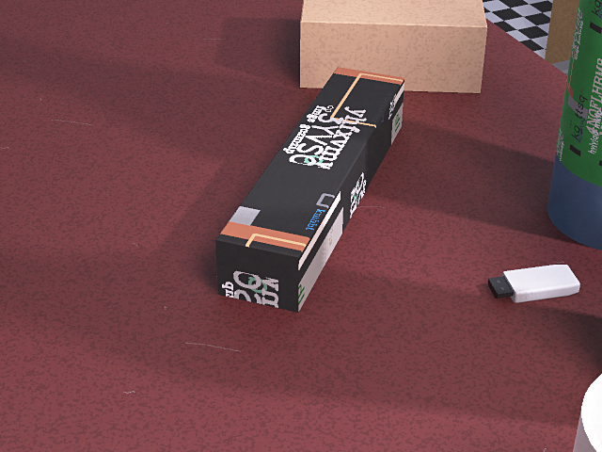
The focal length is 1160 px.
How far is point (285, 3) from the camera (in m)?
0.914
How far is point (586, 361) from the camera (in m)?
0.568
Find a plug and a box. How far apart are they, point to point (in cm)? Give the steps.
Plug: pixel (535, 283), depth ~ 60.6 cm
Box: pixel (309, 191), depth ~ 62.4 cm
Offset across the image ~ 12.7 cm
Depth offset = 62.4 - 60.6 = 1.8 cm
Total distance = sqrt(offset across the image**2 + depth offset**2) = sqrt(12.7**2 + 1.8**2) = 12.8 cm
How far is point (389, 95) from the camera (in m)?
0.714
